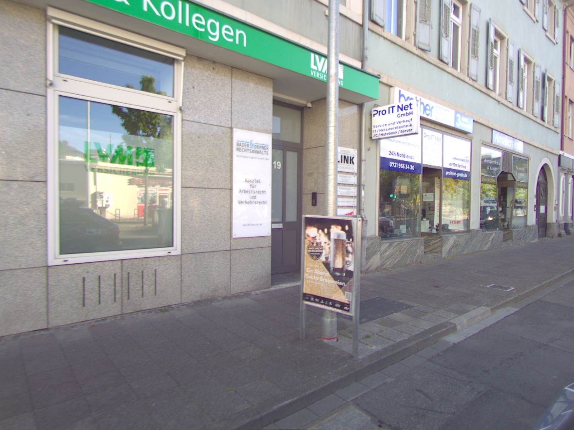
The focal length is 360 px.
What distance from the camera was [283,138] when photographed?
6729 mm

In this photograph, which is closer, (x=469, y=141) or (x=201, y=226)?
(x=201, y=226)

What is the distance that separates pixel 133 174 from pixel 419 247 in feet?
21.9

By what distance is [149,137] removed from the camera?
4445 mm

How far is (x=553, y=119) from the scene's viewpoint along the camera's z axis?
15980mm

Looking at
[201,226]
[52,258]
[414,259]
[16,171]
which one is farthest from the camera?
[414,259]

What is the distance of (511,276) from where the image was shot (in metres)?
6.95

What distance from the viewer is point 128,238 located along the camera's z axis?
14.2ft

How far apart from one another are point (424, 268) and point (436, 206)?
13.2 ft

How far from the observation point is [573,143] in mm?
18027

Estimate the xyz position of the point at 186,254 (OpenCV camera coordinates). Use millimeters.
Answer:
(-1356, 513, 4802)

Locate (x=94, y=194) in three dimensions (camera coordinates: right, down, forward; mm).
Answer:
(-2216, -231, 4111)

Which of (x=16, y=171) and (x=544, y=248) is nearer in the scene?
(x=16, y=171)

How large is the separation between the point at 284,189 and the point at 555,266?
6.54 metres

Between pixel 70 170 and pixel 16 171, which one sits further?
pixel 70 170

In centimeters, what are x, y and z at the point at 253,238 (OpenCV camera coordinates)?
(-51, 34, 550)

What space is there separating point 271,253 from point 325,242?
236 cm

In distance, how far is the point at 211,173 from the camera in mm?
5016

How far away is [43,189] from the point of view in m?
3.76

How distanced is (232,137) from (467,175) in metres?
7.87

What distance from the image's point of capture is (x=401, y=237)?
26.5ft

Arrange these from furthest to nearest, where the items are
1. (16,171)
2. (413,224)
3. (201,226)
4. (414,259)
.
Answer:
(413,224) > (414,259) > (201,226) > (16,171)

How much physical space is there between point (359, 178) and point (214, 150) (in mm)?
3285
